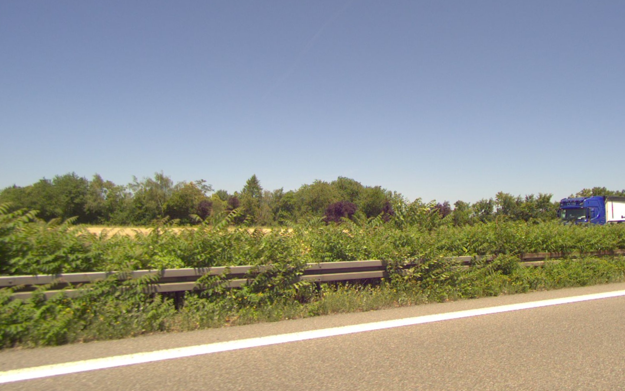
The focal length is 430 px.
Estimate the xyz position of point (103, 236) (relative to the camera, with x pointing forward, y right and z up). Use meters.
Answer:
(6.25, -2.93, -0.57)

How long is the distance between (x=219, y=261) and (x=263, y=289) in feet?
2.57

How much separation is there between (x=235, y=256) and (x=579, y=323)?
16.6 ft

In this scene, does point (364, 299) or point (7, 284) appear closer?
point (7, 284)

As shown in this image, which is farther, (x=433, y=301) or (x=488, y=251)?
(x=488, y=251)

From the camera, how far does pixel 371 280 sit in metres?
8.08

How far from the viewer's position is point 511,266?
854 centimetres

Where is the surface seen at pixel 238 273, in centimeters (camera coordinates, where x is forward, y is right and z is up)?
(637, -109, -111)

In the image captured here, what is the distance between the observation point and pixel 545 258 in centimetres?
919

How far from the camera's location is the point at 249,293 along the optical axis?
20.6ft

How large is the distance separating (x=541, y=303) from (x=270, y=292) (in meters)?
4.51

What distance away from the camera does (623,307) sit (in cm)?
659

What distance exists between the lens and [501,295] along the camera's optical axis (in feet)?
24.7

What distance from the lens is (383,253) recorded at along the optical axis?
742cm

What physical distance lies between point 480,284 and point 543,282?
1.84m

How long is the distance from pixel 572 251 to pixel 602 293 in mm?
2254

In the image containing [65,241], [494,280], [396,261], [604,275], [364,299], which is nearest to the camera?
[65,241]

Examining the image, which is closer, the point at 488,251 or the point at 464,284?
the point at 464,284

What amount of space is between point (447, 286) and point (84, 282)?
5.78 meters

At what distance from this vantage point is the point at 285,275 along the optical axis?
6628mm

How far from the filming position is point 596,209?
1252 inches

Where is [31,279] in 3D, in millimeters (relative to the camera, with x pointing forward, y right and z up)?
(5250, -3294, -953)

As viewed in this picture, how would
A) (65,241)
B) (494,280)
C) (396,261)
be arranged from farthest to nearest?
(494,280) → (396,261) → (65,241)
